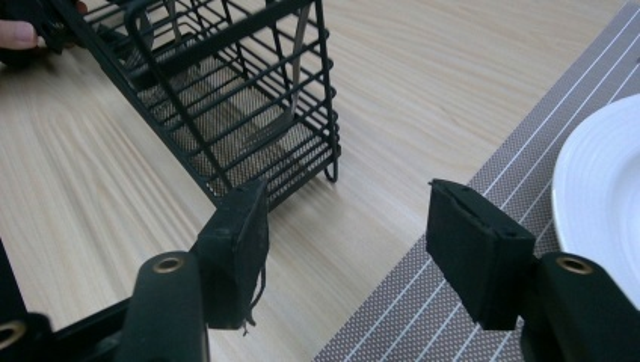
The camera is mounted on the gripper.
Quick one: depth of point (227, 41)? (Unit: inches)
Estimated at 4 inches.

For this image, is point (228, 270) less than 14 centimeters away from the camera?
Yes

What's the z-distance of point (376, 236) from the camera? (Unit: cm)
Roughly 20 centimeters.

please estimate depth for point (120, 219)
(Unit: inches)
About 9 inches from the camera.

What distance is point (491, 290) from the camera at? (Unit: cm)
The depth is 7 centimeters.

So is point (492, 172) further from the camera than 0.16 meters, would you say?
Yes

